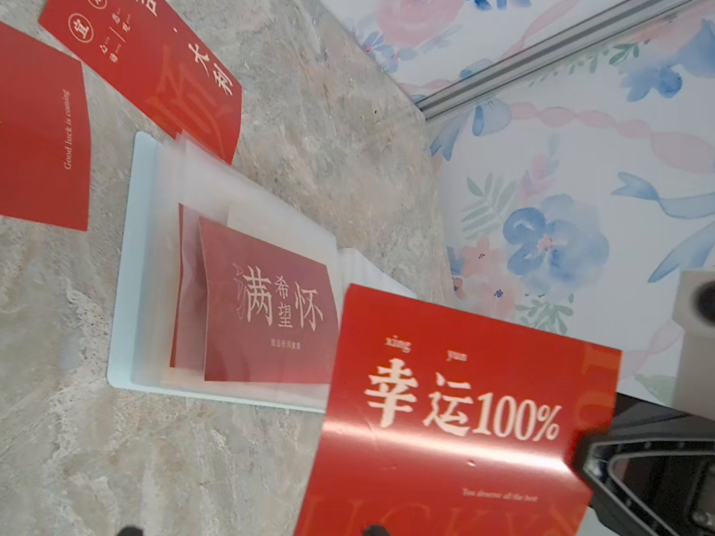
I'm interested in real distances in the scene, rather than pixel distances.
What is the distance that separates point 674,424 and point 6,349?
30.7 centimetres

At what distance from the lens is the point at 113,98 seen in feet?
0.77

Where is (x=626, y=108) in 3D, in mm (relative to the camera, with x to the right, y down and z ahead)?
(380, -218, 771)

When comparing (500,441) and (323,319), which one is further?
(323,319)

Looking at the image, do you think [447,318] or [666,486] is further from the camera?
[666,486]

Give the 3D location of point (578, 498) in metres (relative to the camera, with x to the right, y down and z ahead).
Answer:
(0.095, 0.097, 0.218)

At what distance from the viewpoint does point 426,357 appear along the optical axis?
174 millimetres

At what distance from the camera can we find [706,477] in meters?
0.24

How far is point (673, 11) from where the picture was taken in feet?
2.45

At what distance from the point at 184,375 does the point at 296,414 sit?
0.434 feet

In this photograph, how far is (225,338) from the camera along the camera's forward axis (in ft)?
0.78

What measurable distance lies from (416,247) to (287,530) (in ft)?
1.44

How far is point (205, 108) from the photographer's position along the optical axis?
0.30 metres

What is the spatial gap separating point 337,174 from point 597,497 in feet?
1.13

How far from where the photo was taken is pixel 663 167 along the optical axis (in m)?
0.74

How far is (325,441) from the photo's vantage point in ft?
0.51

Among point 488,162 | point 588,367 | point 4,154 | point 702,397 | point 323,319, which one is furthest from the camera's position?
point 488,162

